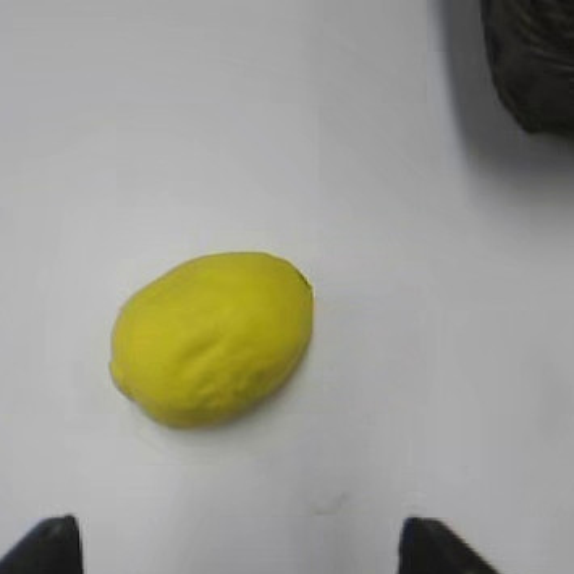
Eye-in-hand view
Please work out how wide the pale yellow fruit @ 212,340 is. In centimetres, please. 8.5 cm, roughly.
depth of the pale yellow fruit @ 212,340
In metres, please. Its depth is about 0.293 m.
